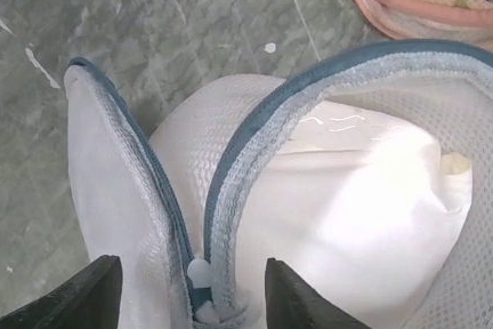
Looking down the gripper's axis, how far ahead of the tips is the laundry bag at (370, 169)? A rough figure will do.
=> 4 in
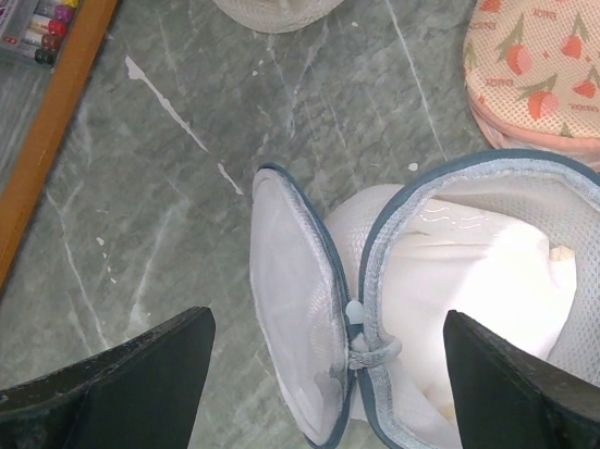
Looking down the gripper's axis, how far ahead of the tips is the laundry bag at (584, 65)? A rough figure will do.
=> 11 in
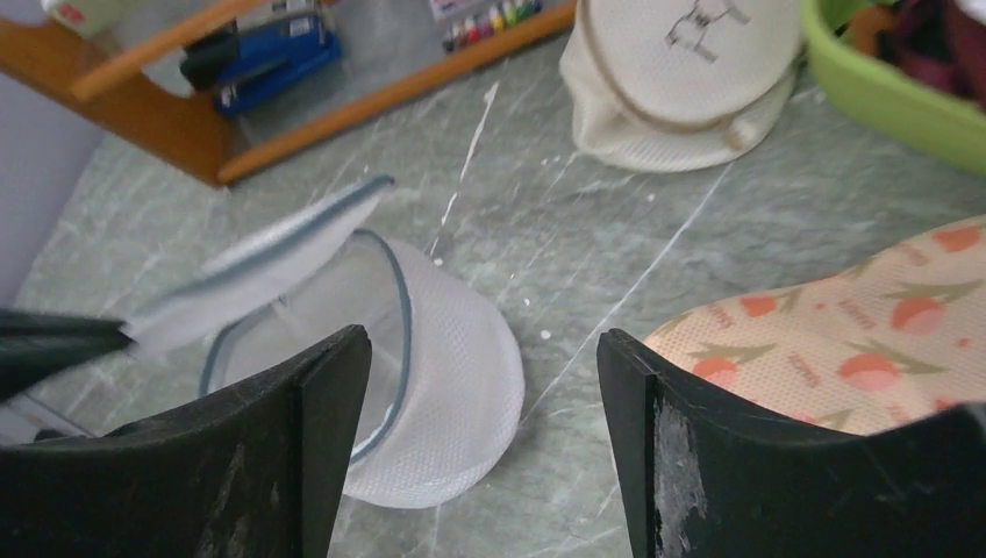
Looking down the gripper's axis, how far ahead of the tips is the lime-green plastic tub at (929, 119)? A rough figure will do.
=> 7 in
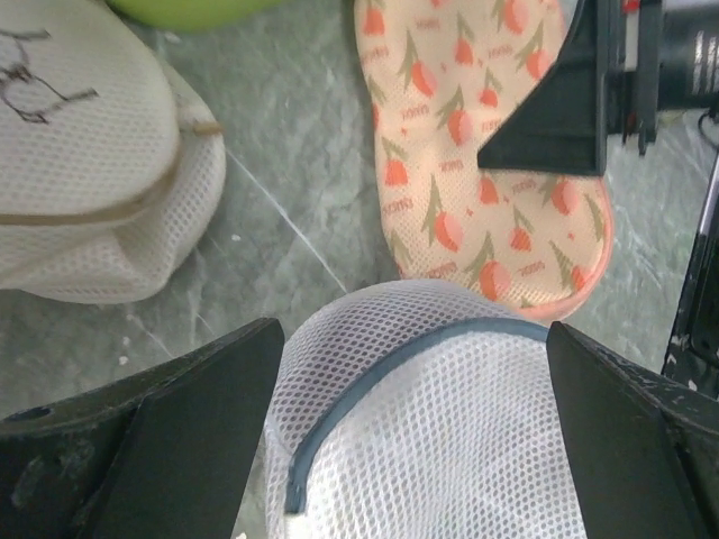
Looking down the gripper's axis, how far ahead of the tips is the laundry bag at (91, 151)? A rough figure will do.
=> 5 in
